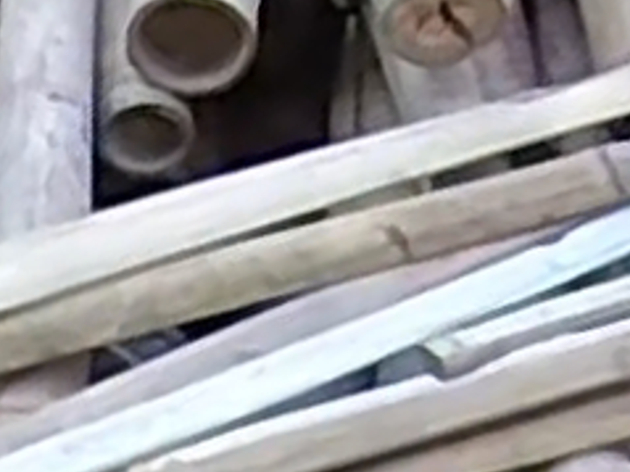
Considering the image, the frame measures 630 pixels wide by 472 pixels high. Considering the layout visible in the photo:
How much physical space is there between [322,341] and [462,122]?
0.159 metres

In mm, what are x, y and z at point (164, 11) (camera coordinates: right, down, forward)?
(-83, -125, 1051)

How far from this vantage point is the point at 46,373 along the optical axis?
2.880 feet

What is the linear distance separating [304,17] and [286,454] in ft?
1.669

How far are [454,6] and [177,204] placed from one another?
6.85 inches

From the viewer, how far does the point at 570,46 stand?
117.6cm

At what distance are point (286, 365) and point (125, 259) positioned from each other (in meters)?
0.098

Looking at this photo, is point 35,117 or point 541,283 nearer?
point 541,283

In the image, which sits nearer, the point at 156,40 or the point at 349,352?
the point at 349,352

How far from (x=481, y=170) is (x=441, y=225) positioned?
1.77 inches

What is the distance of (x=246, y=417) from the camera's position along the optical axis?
83.3 centimetres

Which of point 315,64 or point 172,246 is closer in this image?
point 172,246

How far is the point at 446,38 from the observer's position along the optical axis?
3.164 ft

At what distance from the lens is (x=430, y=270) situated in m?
0.884

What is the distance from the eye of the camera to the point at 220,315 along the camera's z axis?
0.887 m

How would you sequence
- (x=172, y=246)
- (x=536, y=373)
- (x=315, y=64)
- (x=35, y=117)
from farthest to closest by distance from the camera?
(x=315, y=64), (x=35, y=117), (x=172, y=246), (x=536, y=373)

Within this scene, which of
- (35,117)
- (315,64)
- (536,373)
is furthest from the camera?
(315,64)

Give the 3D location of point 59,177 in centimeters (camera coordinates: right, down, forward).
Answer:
(-12.9, -3.0, 96.7)

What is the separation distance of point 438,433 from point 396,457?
2.1cm

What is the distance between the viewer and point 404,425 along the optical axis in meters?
0.807

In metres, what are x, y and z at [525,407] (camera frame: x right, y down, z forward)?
(0.092, 0.075, 0.812)

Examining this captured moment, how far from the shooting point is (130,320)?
883 millimetres

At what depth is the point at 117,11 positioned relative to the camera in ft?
3.579
